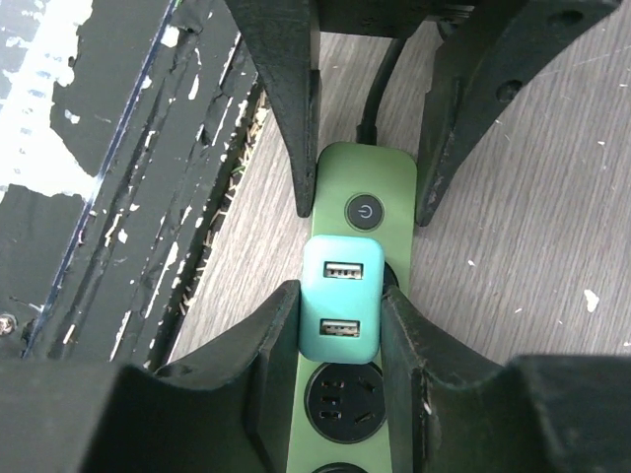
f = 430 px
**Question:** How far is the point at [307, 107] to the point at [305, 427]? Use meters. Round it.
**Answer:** around 0.13 m

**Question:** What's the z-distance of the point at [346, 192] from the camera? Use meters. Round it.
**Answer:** around 0.19 m

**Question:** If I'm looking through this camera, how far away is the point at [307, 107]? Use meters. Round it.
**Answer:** around 0.14 m

